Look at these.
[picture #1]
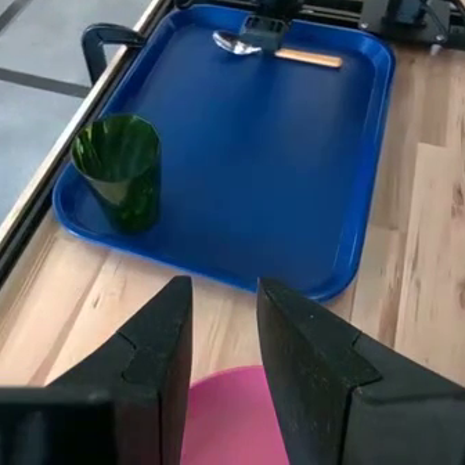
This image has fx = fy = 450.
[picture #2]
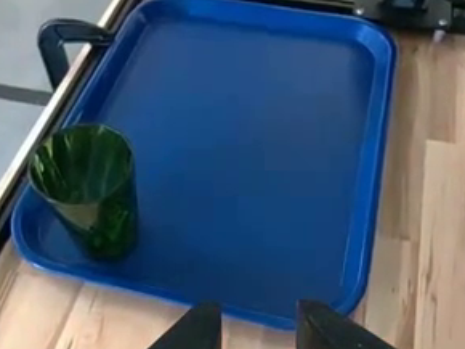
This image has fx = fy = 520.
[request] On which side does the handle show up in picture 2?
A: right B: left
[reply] B: left
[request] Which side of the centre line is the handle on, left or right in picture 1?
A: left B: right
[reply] A: left
